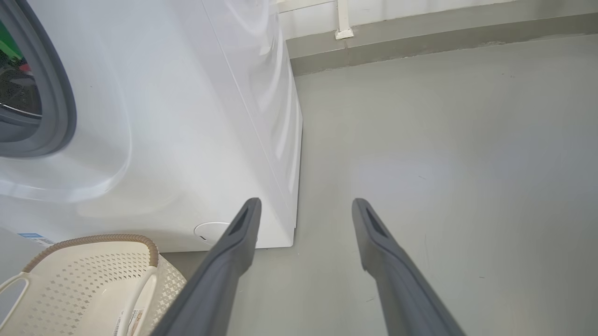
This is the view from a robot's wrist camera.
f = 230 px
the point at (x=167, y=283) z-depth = 13.2in
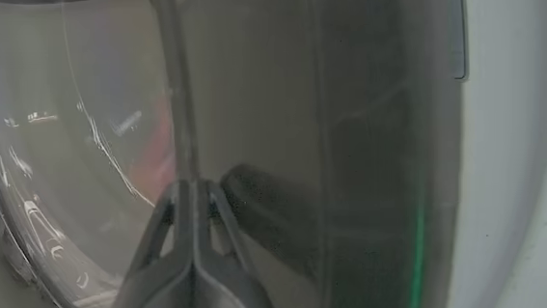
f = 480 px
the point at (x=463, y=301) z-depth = 6.0in
